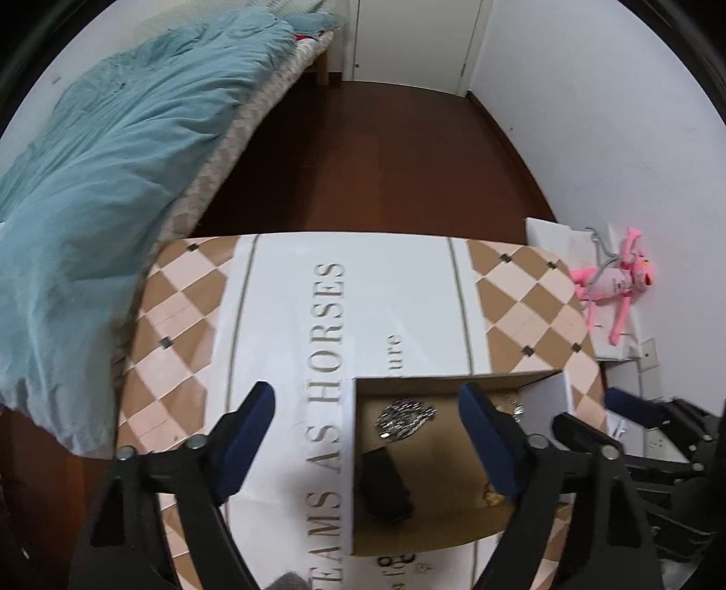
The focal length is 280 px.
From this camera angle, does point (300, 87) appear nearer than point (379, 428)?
No

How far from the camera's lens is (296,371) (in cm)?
23.6

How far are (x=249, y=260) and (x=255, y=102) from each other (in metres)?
0.501

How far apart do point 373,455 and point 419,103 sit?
193.4 centimetres

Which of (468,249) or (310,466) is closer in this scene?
(310,466)

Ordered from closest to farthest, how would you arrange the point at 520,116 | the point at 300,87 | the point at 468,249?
the point at 468,249 < the point at 520,116 < the point at 300,87

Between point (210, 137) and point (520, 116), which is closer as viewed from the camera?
point (210, 137)

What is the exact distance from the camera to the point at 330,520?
18.1 cm

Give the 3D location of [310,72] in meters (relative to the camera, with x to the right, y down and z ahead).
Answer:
(-0.387, -1.668, 1.412)

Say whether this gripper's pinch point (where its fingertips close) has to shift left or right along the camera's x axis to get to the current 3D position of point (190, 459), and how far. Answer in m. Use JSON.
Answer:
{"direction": "left", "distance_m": 0.053}

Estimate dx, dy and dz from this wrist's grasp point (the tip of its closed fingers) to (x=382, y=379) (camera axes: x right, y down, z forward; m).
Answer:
(0.011, 0.010, 0.044)

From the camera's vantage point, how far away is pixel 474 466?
208mm

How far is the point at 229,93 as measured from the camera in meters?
0.350

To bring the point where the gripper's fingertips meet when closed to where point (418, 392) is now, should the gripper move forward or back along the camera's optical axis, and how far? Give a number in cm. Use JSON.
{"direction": "forward", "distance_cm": 8.7}

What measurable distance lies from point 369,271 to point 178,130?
34.0 centimetres

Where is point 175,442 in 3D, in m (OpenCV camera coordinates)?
(-0.175, 0.123, 0.192)

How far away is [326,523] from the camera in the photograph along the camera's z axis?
180mm

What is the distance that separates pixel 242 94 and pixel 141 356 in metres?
0.514

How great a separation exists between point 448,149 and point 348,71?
107.2 centimetres

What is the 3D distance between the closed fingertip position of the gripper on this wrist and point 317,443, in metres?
0.118

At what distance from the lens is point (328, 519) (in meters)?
0.182

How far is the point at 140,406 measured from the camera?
0.653 feet

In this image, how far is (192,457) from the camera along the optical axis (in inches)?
2.53

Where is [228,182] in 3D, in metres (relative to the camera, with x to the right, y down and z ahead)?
(-0.554, -0.516, 0.953)

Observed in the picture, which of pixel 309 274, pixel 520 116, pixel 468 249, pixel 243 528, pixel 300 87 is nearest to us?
pixel 243 528

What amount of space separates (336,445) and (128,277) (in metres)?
0.284

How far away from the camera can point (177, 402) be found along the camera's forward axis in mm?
209
